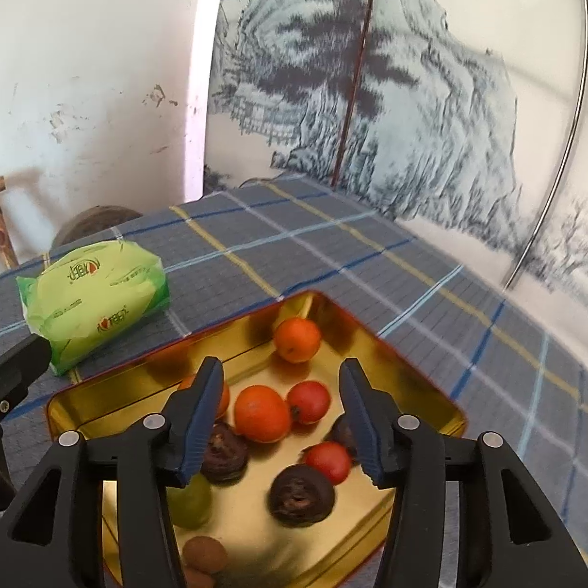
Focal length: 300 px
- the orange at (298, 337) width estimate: 3.9cm
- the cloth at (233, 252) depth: 38.0cm
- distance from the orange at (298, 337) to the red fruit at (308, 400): 5.5cm
